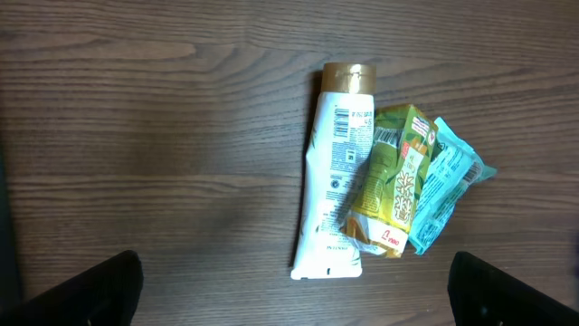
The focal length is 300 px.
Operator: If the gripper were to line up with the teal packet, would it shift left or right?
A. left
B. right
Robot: B
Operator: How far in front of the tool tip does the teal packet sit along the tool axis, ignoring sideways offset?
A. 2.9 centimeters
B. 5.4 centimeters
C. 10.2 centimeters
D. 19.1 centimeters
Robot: D
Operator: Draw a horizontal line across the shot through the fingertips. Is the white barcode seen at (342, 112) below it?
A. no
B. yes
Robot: A
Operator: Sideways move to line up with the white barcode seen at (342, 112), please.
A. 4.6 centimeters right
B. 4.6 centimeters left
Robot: A
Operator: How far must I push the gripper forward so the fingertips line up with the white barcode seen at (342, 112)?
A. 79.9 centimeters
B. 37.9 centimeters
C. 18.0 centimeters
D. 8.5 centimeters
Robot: C
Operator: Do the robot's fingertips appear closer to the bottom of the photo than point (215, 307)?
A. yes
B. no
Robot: B
